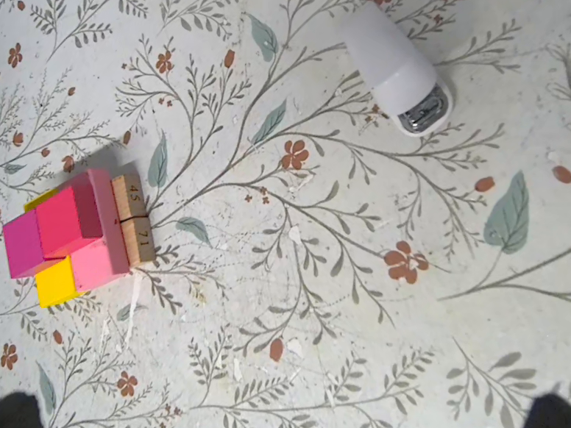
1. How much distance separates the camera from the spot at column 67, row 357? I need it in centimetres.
It's 33.0 cm away.
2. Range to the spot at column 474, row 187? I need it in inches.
Estimated at 8.8 in.
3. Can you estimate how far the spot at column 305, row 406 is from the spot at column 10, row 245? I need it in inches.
About 7.3 in, straight-line.
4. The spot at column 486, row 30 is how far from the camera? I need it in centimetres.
The spot at column 486, row 30 sits about 22.0 cm away.
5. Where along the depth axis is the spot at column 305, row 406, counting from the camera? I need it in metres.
The camera is 0.260 m from the spot at column 305, row 406.
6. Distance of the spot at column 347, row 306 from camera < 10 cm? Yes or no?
no
